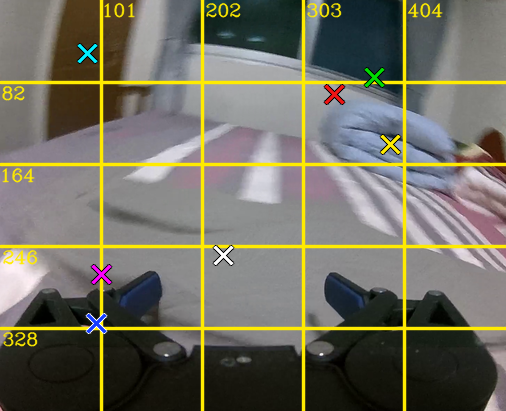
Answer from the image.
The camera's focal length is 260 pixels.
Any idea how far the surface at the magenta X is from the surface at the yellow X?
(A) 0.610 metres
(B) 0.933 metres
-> B
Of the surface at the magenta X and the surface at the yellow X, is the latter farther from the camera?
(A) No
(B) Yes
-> B
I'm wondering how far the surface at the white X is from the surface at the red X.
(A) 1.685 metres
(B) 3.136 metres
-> A
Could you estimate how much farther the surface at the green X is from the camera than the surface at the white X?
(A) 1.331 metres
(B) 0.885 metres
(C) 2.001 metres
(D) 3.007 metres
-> A
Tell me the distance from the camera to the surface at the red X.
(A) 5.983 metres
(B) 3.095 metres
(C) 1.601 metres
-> C
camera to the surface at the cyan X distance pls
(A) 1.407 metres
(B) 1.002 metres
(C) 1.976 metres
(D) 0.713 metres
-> A
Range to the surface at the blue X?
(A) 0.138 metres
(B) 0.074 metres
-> B
